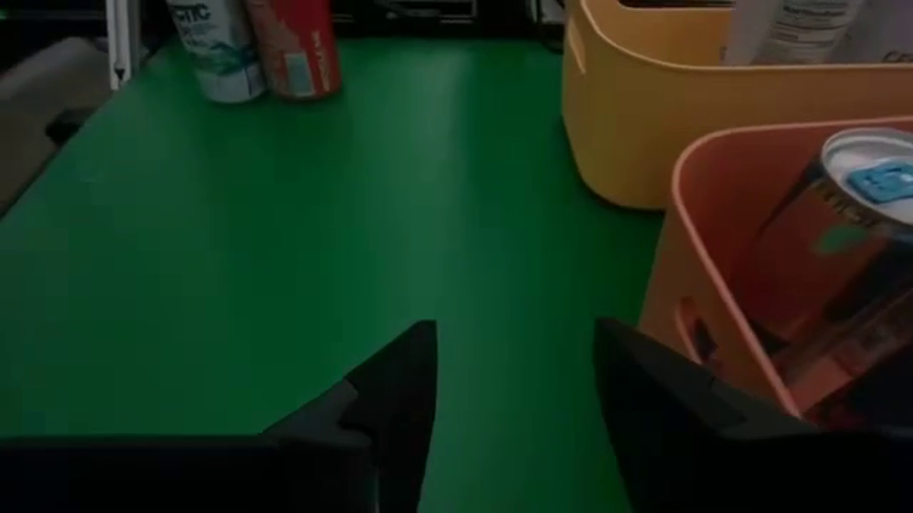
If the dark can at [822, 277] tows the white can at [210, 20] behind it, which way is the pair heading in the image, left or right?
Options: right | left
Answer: right
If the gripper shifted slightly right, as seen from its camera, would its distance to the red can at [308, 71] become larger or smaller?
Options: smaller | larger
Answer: larger
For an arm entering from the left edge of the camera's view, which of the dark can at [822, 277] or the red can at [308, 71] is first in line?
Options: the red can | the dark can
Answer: the red can
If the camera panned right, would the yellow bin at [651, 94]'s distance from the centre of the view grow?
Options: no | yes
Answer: no
